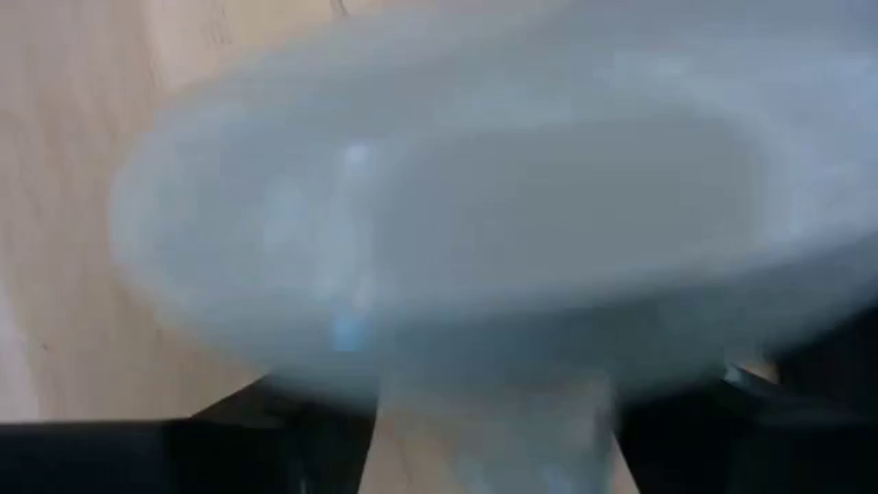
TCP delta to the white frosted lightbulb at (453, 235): 8 millimetres left, 23 millimetres up, 1 millimetre forward
